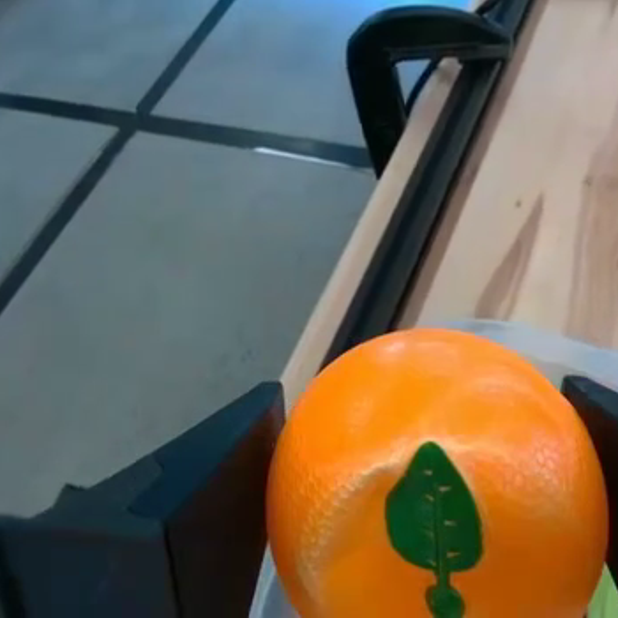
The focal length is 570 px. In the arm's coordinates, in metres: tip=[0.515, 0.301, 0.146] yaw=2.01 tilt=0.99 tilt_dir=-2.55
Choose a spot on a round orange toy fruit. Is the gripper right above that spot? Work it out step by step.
Round orange toy fruit: at (438, 514)
Going straight down, the gripper lands at: (420, 406)
Offset right in the image ≈ 0.005 m
Offset up in the image ≈ -0.028 m
Image right, in the arm's axes = (cos(yaw), sin(yaw)) = (cos(2.01), sin(2.01)) = (-0.425, 0.905)
Image up, in the arm's axes = (-sin(yaw), cos(yaw)) = (-0.905, -0.425)
Move = offset right * image right + offset up * image up = 0.005 * (-0.425, 0.905) + (-0.028) * (-0.905, -0.425) = (0.023, 0.016) m
New position = tip + move = (0.515, 0.301) + (0.023, 0.016) = (0.538, 0.317) m
Distance to move = sqrt(0.023^2 + 0.016^2) = 0.028 m
Lined up (within 0.02 m)? 0.028 >= 0.02, so no
